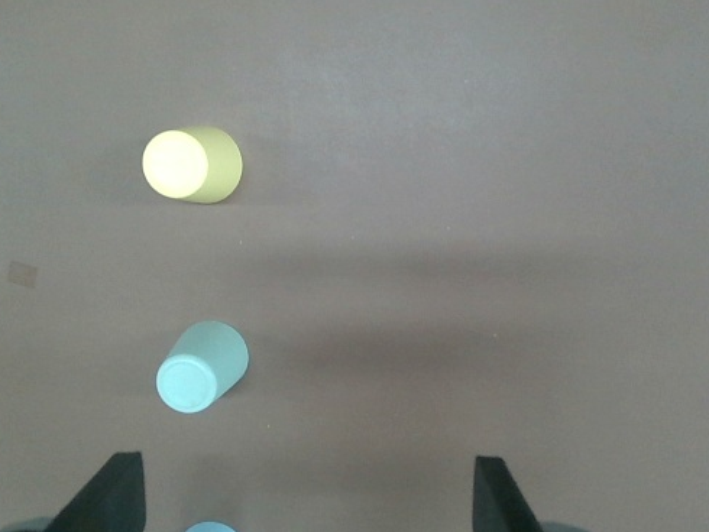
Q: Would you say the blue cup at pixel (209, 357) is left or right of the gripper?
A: left
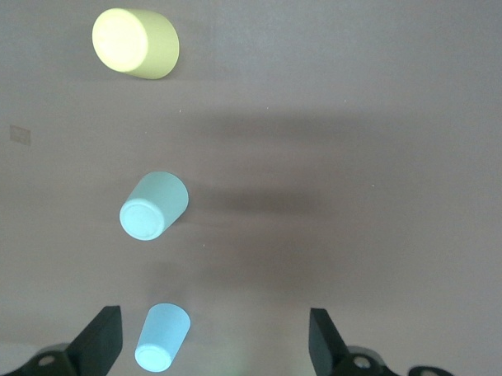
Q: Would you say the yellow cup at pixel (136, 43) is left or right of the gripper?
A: left
